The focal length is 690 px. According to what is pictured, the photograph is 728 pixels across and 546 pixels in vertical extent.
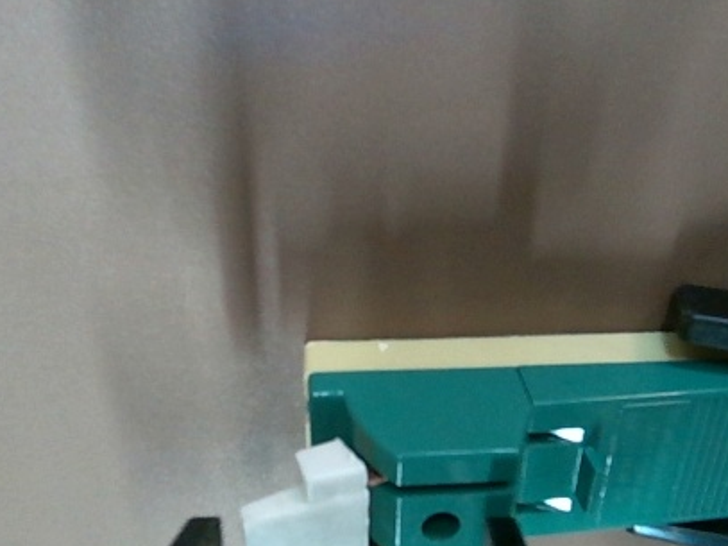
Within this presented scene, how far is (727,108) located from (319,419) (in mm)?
117

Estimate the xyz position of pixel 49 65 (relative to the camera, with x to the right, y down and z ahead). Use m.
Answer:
(-0.064, -0.042, 0.144)

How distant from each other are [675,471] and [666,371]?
26 millimetres

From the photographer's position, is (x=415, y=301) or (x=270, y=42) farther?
(x=415, y=301)

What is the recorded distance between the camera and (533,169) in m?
0.16

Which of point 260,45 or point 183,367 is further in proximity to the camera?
point 183,367

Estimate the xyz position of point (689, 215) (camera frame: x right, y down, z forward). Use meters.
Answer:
(0.079, -0.014, 0.166)

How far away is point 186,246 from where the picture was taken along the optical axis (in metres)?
0.16

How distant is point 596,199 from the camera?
0.533 ft

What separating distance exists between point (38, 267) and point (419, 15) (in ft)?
0.33

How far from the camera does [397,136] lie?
0.15m

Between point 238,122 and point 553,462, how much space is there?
0.344 feet

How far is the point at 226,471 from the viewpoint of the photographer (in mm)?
186

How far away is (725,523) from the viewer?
17.9 centimetres

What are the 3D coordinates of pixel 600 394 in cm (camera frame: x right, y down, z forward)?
(5.4, 2.8, 15.5)

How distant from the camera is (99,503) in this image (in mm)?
188

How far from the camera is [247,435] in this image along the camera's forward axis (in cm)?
18.2

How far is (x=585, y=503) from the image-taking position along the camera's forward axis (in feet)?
0.53

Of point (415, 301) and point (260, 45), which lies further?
point (415, 301)

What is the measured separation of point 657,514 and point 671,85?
10.5 centimetres

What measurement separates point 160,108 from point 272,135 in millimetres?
24
